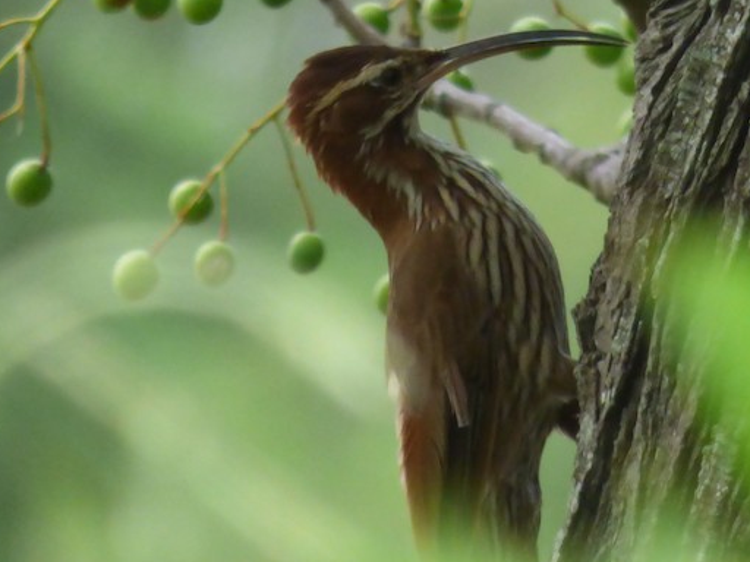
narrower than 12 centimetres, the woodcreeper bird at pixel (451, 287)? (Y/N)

Y

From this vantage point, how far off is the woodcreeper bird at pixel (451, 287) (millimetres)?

The depth is 959 millimetres.

